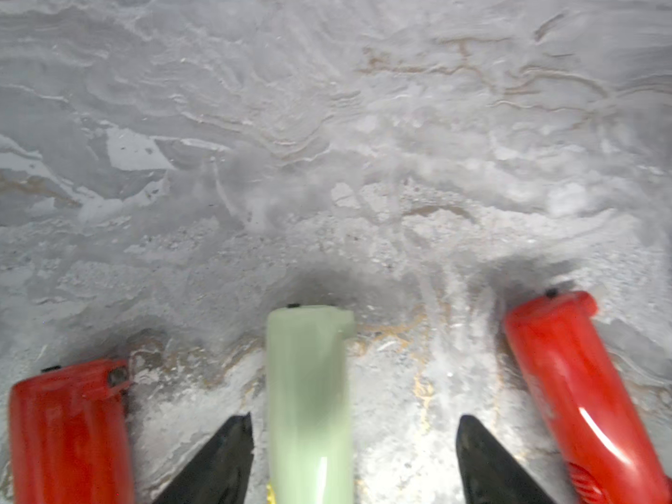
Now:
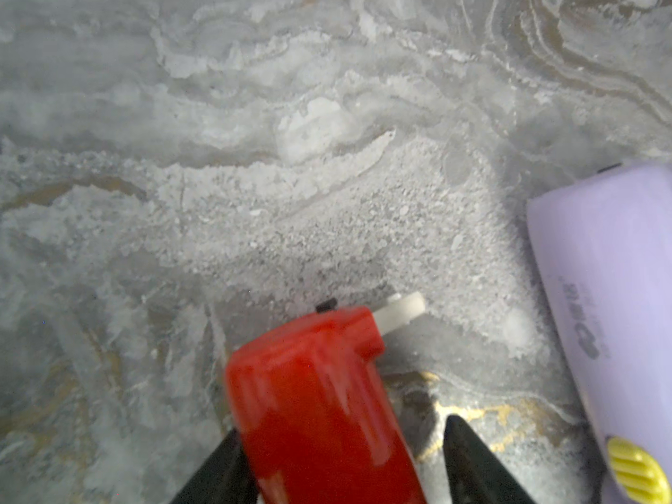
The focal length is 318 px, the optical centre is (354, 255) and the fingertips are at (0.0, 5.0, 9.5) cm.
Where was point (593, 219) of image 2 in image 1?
out of view
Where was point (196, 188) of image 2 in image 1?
[501, 221]
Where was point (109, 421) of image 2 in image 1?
[439, 341]
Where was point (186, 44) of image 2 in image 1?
[507, 141]
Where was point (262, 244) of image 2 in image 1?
[532, 259]
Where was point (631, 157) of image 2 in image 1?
out of view
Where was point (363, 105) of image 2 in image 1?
[598, 190]
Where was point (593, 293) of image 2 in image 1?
out of view
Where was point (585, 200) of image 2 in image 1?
out of view
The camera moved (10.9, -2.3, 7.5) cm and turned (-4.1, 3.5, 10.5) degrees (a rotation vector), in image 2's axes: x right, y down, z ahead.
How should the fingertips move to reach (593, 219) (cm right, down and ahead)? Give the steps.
Same point in image 1: out of view, so can't triangulate
Estimated depth ≈ 8.9 cm
Right of the camera = (x - centre x) × depth / focal length = (593 - 354) × 8.9 / 318 = 6.7 cm
Down from the camera = (y - centre y) × depth / focal length = (219 - 255) × 8.9 / 318 = -1.0 cm
Offset = (right, down, depth) - fingertips = (6.7, -1.0, 8.9) - (0.0, 5.0, 9.5) = (6.7, -6.0, -0.6) cm
Between the fingers? no
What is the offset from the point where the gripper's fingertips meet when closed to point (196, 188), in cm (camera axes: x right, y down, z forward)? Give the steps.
Same point in image 1: (501, 221)
Lens distortion: small
With the camera's turn undone = (501, 221) rotated by (4.1, -3.5, -10.5) degrees = (469, 175)
Parallax in x = 469 - 196 = 273 px
Pixels from centre = 469 - 354 = 115 px
Depth = (focal length × move right - pixels from centre × move ahead) / parallax = (318 × 10.9 - 115 × 7.5) / 273 = (3466.2 - 862.5) / 273 = 2603.7 / 273 = 9.5 cm
Right of the camera = (x - centre x) × depth / focal length = (196 - 354) × 9.5 / 318 = -4.7 cm
Down from the camera = (y - centre y) × depth / focal length = (188 - 255) × 9.5 / 318 = -2.0 cm
Offset = (right, down, depth) - fingertips = (-4.7, -2.0, 9.5) - (0.0, 5.0, 9.5) = (-4.7, -7.0, 0.0) cm
Between the fingers? no
